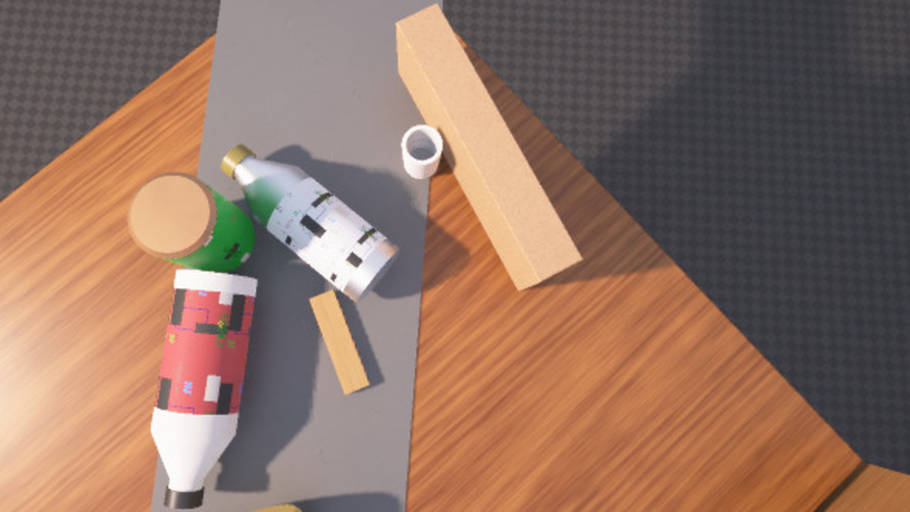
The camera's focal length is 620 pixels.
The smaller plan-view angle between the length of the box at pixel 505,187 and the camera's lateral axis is 62°.
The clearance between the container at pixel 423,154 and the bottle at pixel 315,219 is 0.063 meters.
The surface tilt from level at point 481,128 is 0°.
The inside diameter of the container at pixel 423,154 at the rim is 0.029 meters.
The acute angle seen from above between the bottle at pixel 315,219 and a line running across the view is 39°.
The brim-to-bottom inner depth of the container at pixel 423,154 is 0.052 meters.
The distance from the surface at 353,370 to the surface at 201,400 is 0.129 meters.
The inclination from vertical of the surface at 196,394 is 76°.
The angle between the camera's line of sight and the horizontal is 82°.
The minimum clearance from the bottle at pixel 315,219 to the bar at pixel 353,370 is 0.009 meters.
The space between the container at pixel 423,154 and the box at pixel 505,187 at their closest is 0.005 meters.
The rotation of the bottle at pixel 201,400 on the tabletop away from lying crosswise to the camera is 85°.
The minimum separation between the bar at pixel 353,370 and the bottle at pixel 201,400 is 0.047 meters.
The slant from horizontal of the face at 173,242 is 1°.
